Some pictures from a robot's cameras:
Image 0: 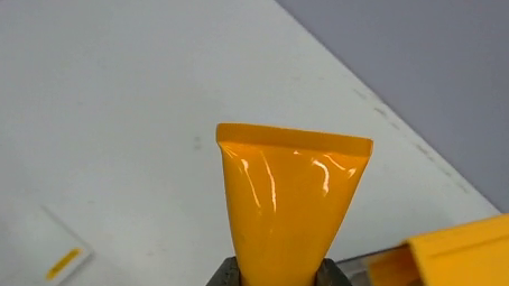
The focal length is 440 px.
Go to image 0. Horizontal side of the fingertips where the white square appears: left
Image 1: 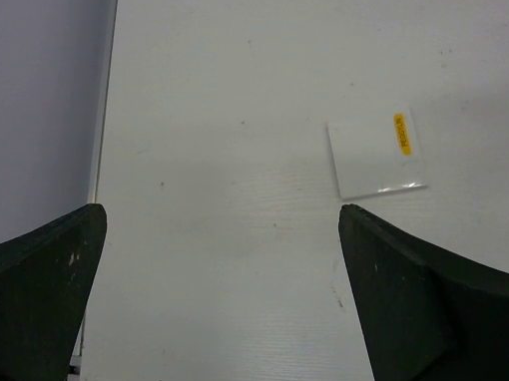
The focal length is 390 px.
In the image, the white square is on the right.
